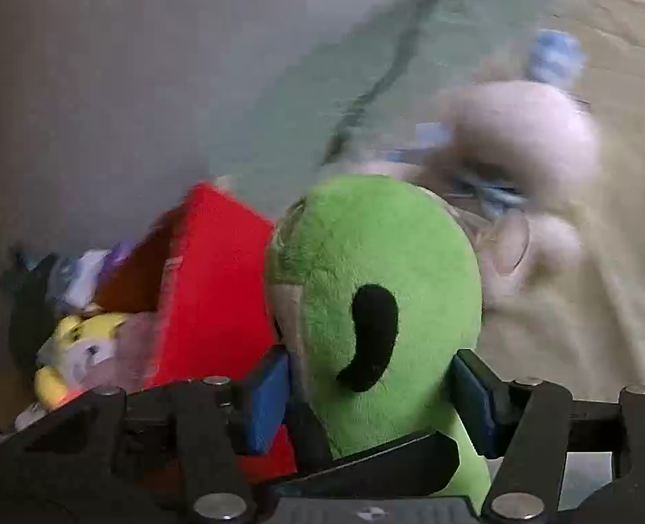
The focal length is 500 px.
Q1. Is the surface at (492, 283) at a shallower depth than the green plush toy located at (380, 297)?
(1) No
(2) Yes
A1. 1

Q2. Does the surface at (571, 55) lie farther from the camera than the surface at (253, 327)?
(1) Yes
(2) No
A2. 2

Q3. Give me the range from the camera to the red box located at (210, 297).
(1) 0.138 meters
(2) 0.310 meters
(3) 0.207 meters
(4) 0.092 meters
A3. 2

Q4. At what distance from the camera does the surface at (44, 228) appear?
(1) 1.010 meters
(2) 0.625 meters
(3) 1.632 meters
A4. 1

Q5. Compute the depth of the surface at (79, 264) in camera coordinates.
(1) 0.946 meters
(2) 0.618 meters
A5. 1

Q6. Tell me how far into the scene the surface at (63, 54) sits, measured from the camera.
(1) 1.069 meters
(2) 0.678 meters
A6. 2

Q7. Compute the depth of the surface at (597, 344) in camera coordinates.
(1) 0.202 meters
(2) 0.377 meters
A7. 1

